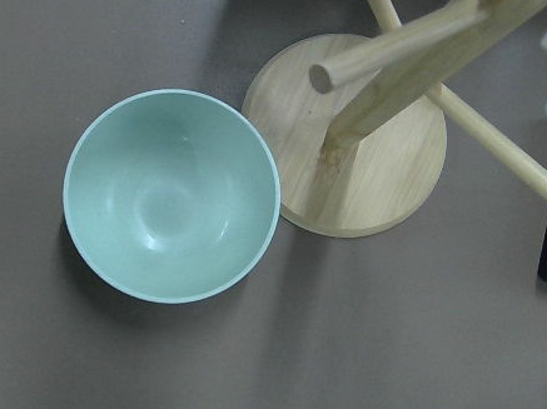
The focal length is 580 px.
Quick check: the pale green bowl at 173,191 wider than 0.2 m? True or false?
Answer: False.
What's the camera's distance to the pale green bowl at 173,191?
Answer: 40.8 cm.
